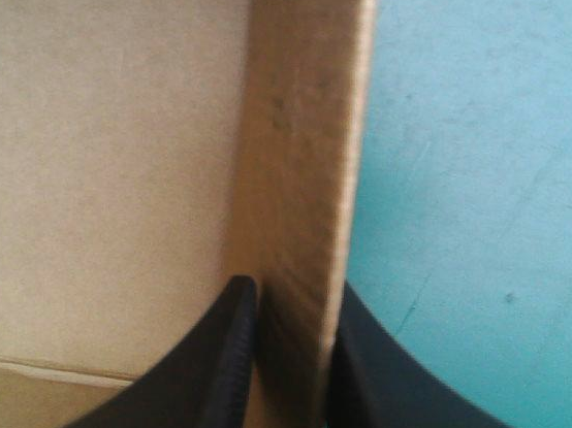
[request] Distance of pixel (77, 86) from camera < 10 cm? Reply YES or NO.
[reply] NO
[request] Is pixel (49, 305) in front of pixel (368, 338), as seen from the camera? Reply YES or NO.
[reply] NO
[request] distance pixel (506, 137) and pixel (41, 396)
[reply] 19.8 cm
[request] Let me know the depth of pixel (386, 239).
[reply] 19.9 cm
